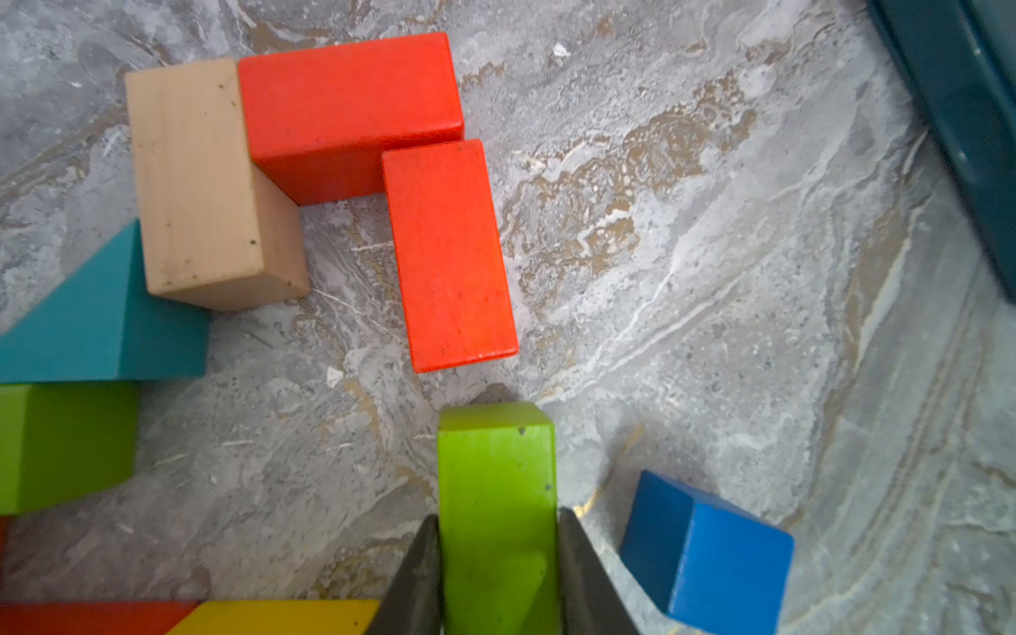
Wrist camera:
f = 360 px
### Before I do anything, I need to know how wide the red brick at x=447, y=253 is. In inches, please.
That'd be about 1.1 in.

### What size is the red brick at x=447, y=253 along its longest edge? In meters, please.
That's around 0.058 m.

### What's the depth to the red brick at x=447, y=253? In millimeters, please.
97 mm.

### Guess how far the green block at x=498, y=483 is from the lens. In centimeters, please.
Estimated at 8.8 cm.

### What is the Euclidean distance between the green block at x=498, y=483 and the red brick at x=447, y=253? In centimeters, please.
Just about 5.7 cm.

